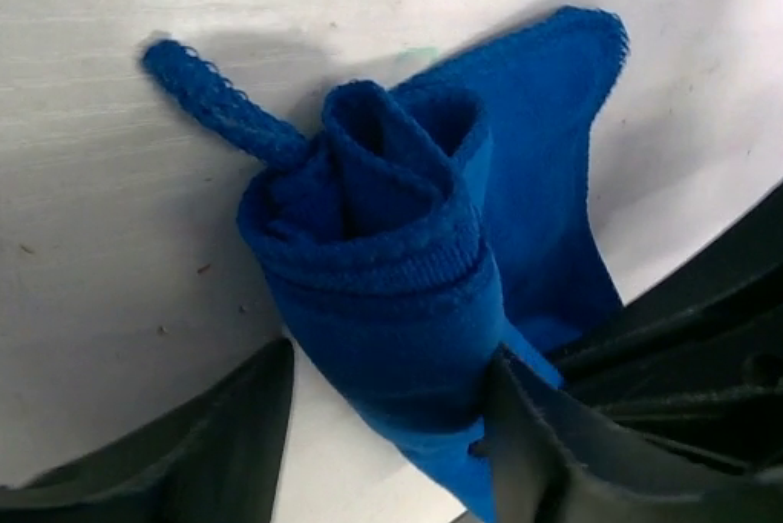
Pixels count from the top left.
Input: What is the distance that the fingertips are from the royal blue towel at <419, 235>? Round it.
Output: 5 cm
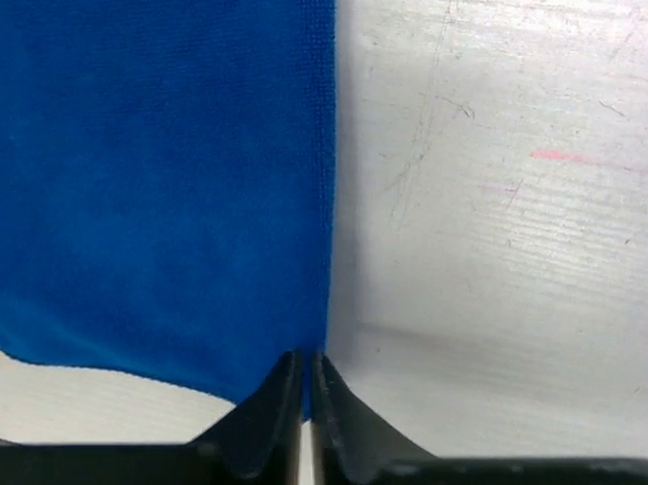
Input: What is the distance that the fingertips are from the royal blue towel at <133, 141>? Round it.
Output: 9 cm
